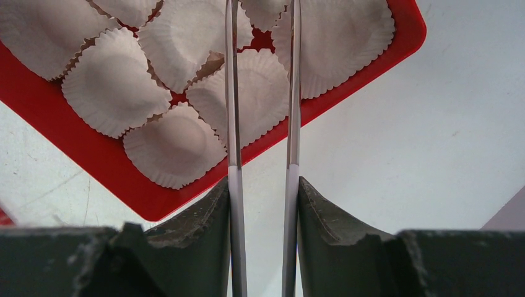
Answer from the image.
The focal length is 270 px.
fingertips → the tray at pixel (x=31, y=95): 19.0cm
